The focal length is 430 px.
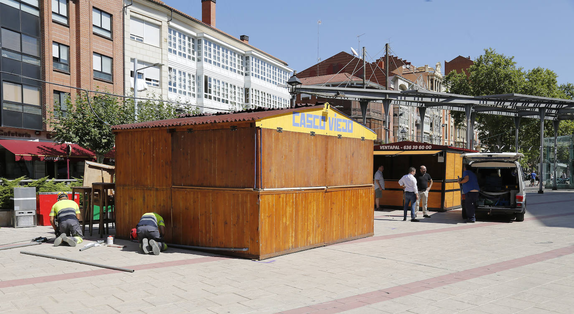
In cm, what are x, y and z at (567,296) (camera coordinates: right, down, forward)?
(371, 185, 570)

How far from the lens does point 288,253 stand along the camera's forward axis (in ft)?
28.3

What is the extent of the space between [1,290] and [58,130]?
20.0 metres

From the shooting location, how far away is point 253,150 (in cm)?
803

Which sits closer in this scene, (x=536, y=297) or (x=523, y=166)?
(x=536, y=297)

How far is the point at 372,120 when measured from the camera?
192 ft

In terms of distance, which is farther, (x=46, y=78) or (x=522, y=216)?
(x=46, y=78)

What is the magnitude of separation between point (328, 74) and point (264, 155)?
198 feet

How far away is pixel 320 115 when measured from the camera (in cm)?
946

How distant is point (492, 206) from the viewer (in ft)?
48.0

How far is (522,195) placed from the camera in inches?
550

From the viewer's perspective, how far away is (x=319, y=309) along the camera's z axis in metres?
5.18

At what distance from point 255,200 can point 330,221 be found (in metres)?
2.46

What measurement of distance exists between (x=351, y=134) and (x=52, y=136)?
21.9m

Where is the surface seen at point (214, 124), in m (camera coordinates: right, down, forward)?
(-1.43, -0.64, 8.55)

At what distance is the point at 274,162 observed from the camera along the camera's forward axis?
8.31 m

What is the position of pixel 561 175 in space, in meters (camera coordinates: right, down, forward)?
(23.69, 1.59, 37.22)

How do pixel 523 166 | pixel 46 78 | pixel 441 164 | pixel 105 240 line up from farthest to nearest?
pixel 523 166 > pixel 46 78 > pixel 441 164 > pixel 105 240

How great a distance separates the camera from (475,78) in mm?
47656

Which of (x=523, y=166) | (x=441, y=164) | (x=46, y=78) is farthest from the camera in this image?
(x=523, y=166)

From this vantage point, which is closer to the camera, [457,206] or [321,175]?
[321,175]

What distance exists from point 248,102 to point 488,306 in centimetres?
3729

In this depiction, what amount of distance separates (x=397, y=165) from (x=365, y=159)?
7.58 metres
